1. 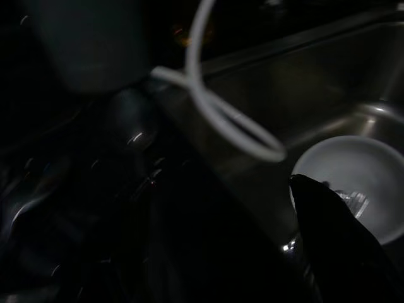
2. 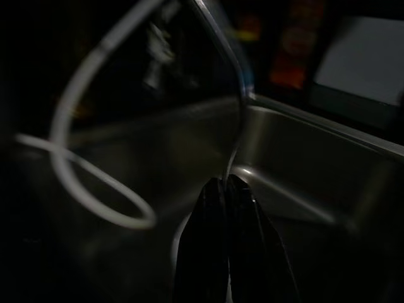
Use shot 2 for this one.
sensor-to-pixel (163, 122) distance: 44.0 centimeters.
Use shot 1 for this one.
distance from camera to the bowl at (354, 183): 37.7 centimeters.
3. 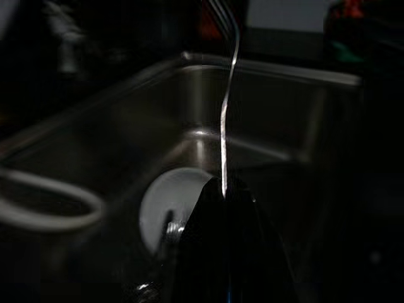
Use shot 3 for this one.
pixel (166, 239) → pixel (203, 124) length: 30.0 centimeters.
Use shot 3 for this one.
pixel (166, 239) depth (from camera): 40.6 centimeters.
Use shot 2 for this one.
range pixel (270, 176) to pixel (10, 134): 50.9 centimeters.
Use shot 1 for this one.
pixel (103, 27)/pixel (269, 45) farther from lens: Pixel (269, 45).
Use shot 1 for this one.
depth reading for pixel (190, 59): 24.7 centimeters.
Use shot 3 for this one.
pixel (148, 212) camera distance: 42.3 centimeters.
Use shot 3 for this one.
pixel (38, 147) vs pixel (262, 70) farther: Pixel (262, 70).
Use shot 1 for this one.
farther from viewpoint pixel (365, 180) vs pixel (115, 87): Pixel (365, 180).
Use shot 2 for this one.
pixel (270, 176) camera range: 61.8 centimeters.
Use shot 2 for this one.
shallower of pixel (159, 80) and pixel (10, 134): Pixel (10, 134).
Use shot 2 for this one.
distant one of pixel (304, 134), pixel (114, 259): Pixel (304, 134).
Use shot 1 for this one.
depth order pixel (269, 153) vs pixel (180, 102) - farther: Pixel (180, 102).
